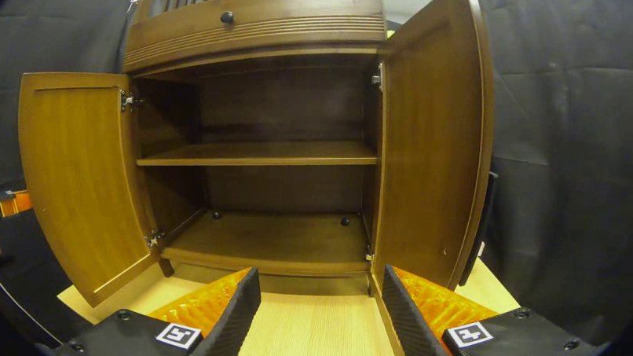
### Estimate the distance between the camera and the surface at column 512, row 163. I need it in meters. Digits only.
0.786

### Estimate the distance between the camera and the shoe cabinet near column 257, row 27. I need it in meters. Digits only.
0.370

### Estimate the distance between the camera and the surface at column 177, row 317. I need it in meters. Digits only.
0.083

### Estimate the distance between the camera and the surface at column 323, row 111. I need it in meters. Digits only.
0.702

### Estimate the distance between the camera and the surface at column 136, row 189. I need it in meters. Digits only.
0.456

### Estimate the distance between the camera and the surface at column 224, row 295. I need it in meters. Digits only.
0.110

### Report the depth difference of the surface at column 233, row 234 with respect to the surface at column 433, row 89. I need it in meters. Digits only.
0.454

### Please compute the straight-line distance between the surface at column 323, row 111 and the shoe cabinet near column 257, row 27. I need it in meters. Digits only.
0.367

